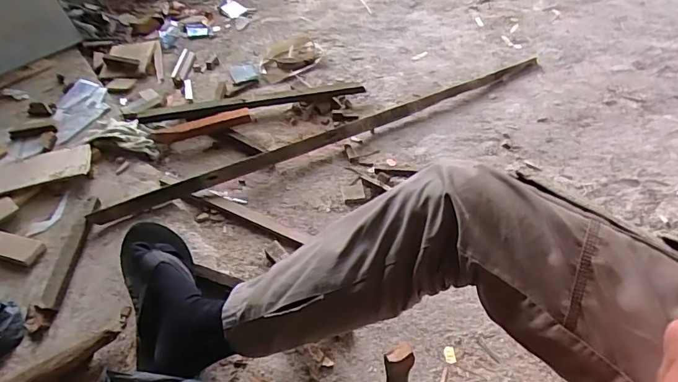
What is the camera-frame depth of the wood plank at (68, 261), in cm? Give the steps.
Opposite edges: (91, 196), (47, 309)
True size across the line of sight ~ 23.4 cm
Size in pixels = sqrt((91 - 47)**2 + (309 - 196)**2) = 121 px
Focal length ~ 460 px
Distance = focal length * true size / size in pixels = 460 * 23.4 / 121 = 89.0 cm
